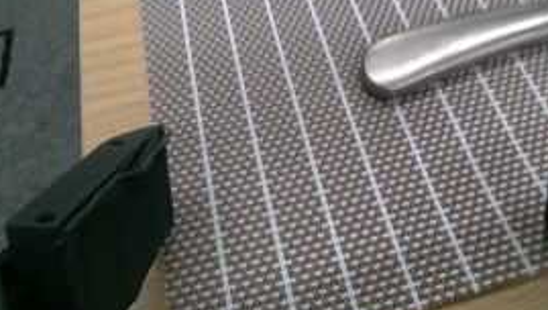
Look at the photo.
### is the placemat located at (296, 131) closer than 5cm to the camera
no

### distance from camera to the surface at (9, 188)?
85.1cm

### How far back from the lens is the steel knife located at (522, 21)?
11.8cm

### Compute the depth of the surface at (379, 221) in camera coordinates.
10.3cm

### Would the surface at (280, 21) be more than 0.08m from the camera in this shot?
yes

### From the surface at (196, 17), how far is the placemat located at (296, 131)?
5.1cm

